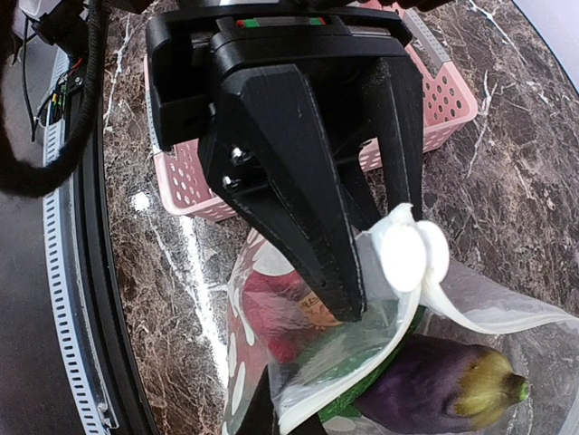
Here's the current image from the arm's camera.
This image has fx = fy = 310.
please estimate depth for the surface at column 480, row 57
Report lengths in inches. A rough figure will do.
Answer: ~13 inches
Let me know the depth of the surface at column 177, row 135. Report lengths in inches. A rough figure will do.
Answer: ~4 inches
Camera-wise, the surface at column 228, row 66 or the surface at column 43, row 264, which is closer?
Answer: the surface at column 228, row 66
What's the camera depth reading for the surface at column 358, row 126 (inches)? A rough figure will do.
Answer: ~4 inches
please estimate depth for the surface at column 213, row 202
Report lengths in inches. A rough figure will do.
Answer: ~10 inches
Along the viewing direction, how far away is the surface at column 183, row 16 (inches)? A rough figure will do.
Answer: ~3 inches
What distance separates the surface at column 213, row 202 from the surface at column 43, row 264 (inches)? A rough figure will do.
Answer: ~12 inches
